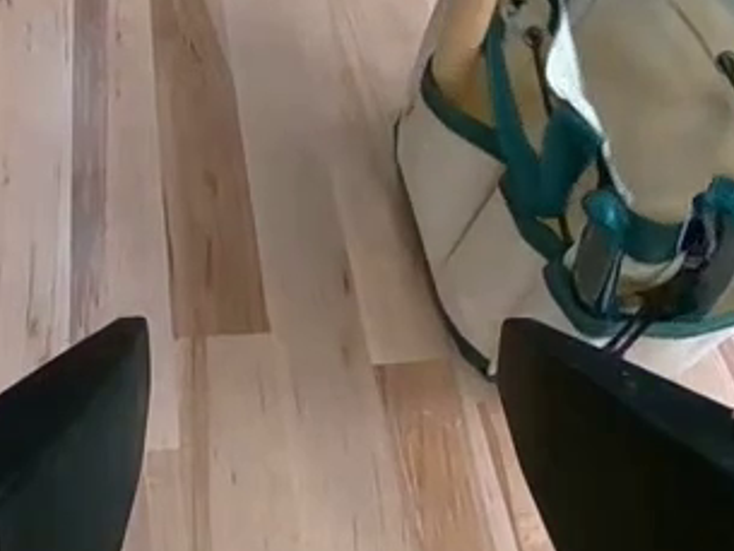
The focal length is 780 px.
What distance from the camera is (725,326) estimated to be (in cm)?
28.5

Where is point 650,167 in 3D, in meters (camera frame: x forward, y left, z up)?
(0.385, -0.132, 0.052)

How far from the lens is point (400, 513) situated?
32.8cm

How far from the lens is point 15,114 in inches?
14.87

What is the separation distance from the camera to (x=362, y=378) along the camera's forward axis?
1.163ft

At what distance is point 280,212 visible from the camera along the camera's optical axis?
38.9 centimetres

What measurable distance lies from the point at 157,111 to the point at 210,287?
110 mm

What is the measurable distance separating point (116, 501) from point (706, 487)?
0.195 feet

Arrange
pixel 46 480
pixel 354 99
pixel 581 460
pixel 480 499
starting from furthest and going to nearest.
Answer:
pixel 354 99
pixel 480 499
pixel 581 460
pixel 46 480

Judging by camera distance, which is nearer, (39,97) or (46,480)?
(46,480)

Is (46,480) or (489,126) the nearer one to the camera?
(46,480)

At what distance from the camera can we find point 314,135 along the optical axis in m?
0.421

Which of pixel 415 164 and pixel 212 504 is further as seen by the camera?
pixel 415 164

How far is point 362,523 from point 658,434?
26.2 cm

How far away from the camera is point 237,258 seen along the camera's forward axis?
0.369 m

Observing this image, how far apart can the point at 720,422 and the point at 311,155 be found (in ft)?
1.146

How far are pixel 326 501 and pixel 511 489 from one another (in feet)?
0.265

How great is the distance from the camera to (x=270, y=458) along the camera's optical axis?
1.068ft

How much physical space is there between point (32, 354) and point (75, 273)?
4.3cm

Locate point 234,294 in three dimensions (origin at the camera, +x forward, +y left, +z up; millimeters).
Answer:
(359, 62, -9)

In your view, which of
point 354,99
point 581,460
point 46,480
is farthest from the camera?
point 354,99

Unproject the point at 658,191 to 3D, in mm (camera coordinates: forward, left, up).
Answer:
(382, -134, 40)

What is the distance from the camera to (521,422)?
0.103 meters
